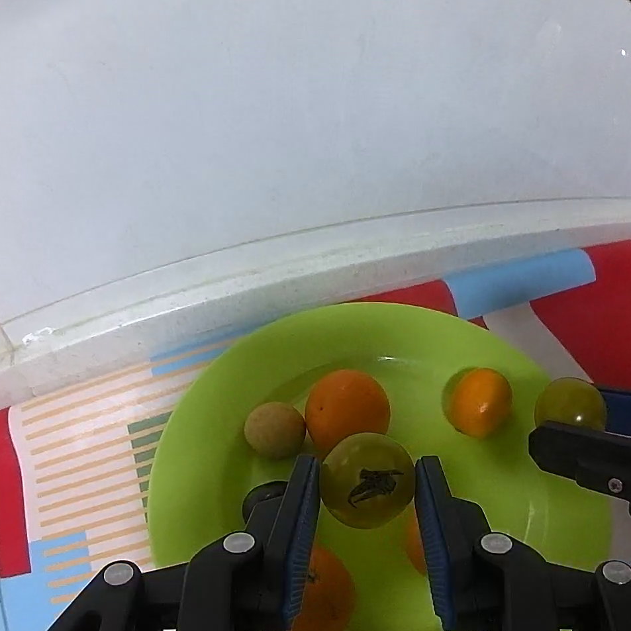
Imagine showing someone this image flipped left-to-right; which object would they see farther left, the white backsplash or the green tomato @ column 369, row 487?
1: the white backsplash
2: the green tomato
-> 2
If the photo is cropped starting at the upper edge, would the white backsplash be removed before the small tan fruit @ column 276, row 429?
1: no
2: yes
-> 2
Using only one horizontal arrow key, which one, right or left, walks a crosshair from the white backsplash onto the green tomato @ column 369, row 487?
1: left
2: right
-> 2
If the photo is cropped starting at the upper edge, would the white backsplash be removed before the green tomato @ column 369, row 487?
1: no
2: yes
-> 2
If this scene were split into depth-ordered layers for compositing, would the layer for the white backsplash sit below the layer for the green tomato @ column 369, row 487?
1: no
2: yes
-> 2
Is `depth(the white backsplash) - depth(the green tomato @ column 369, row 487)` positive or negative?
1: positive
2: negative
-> 1
